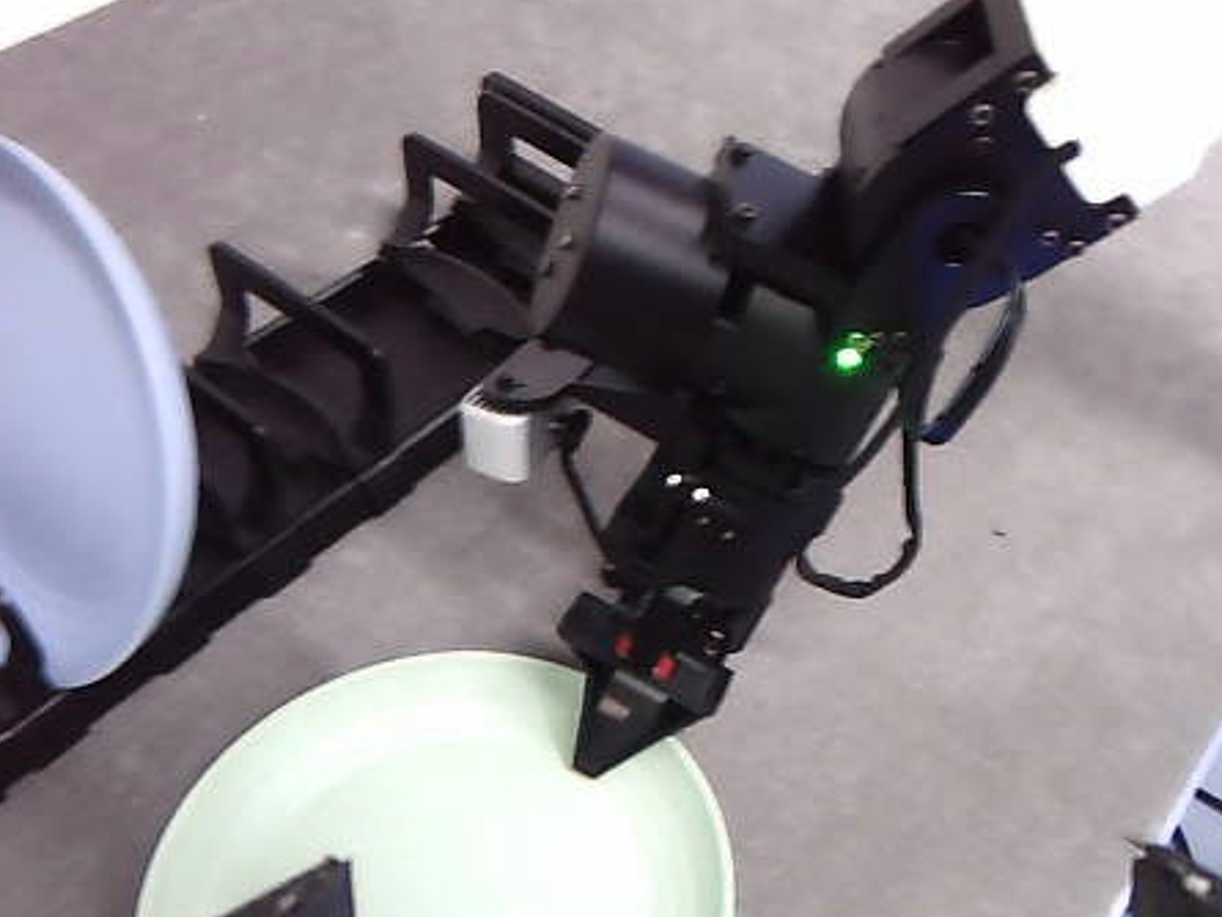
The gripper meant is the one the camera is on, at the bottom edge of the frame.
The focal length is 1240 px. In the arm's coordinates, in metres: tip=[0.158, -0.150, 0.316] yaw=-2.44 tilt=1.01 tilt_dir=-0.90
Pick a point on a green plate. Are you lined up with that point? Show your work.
Green plate: pixel (545, 907)
Spot straight below the gripper: below the image
Gap right in the image: about -0.059 m
Gap up in the image: about 0.140 m
Image right, in the arm's axes = (cos(yaw), sin(yaw)) = (cos(-2.44), sin(-2.44)) = (-0.764, -0.645)
Image up, in the arm's axes = (-sin(yaw), cos(yaw)) = (0.645, -0.764)
Move = gap right * image right + gap up * image up = -0.059 * (-0.764, -0.645) + 0.140 * (0.645, -0.764) = (0.135, -0.069) m
Goal = tip + move = (0.158, -0.150) + (0.135, -0.069) = (0.293, -0.219) m
Distance to move = sqrt(0.135^2 + (-0.069)^2) = 0.152 m
Lined up (within 0.02 m)? 0.152 >= 0.02, so no
